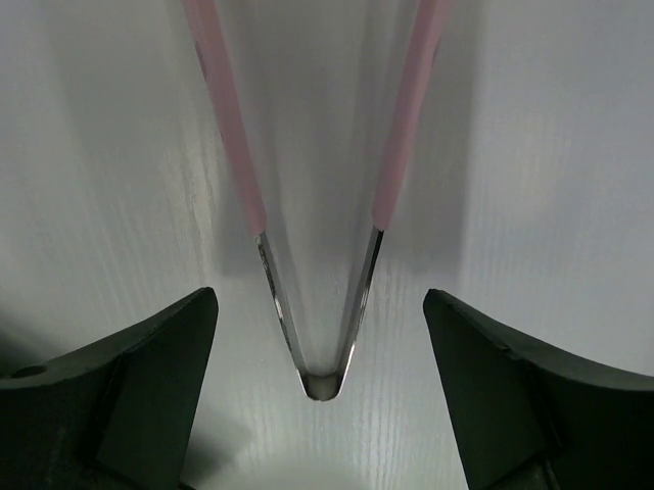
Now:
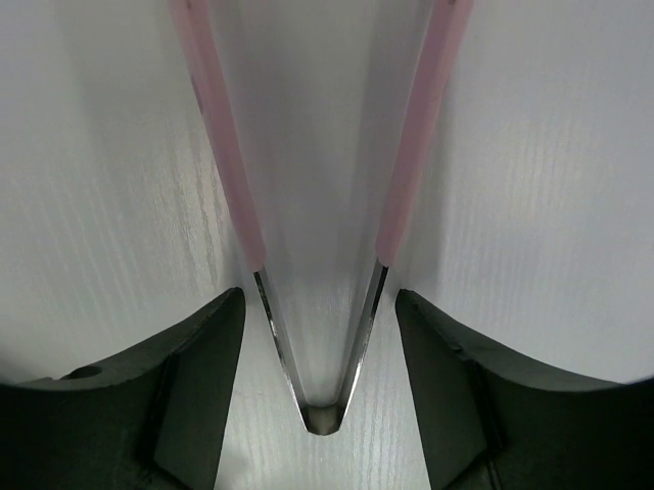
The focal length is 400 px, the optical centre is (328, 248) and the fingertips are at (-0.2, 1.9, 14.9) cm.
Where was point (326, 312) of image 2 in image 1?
[325, 281]
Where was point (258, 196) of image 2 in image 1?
[258, 165]
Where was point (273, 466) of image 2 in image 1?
[275, 435]
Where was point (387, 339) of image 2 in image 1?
[384, 310]
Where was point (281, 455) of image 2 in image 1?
[283, 424]
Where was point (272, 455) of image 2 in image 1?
[274, 424]
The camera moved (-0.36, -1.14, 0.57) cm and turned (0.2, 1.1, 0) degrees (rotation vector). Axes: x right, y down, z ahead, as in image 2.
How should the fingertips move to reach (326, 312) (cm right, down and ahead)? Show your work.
In image 1: (325, 281)
Lens distortion: small
Without the rotation = (325, 281) rotated by (-0.2, -1.1, 0) degrees = (317, 282)
Shift in y = 282 − 312 = -30 px
Pixels from centre = 282 − 248 = 34 px
Depth = (focal length × move down − pixels from centre × move ahead) ÷ shift = (400 × (-1.14) − 34 × 0.57) ÷ (-30) = (-456 − 19.38) ÷ (-30) = -475.38 ÷ (-30) = 15.8 cm
Right of the camera = (x − centre x) × depth ÷ focal length = (326 − 328) × 15.8 ÷ 400 = -0.1 cm
Down from the camera = (y − centre y) × depth ÷ focal length = (312 − 248) × 15.8 ÷ 400 = 2.5 cm
From the fingertips = (right, down, depth) − fingertips = (-0.1, 2.5, 15.8) − (-0.2, 1.9, 14.9) = (0.1, 0.6, 0.9) cm
Between the fingers? maybe
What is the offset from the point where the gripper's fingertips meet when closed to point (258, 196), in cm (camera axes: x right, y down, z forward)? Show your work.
In image 1: (258, 165)
Lens distortion: small
Without the rotation = (258, 165) rotated by (-0.2, -1.1, 0) degrees = (250, 166)
Shift in y = 166 − 196 = -30 px
Pixels from centre = 166 − 248 = -82 px
Depth = (focal length × move down − pixels from centre × move ahead) ÷ shift = (400 × (-1.14) − (-82) × 0.57) ÷ (-30) = (-456 − (-46.74)) ÷ (-30) = -409.26 ÷ (-30) = 13.6 cm
Right of the camera = (x − centre x) × depth ÷ focal length = (258 − 328) × 13.6 ÷ 400 = -2.4 cm
Down from the camera = (y − centre y) × depth ÷ focal length = (196 − 248) × 13.6 ÷ 400 = -1.8 cm
From the fingertips = (right, down, depth) − fingertips = (-2.4, -1.8, 13.6) − (-0.2, 1.9, 14.9) = (-2.2, -3.7, -1.3) cm
Between the fingers? no
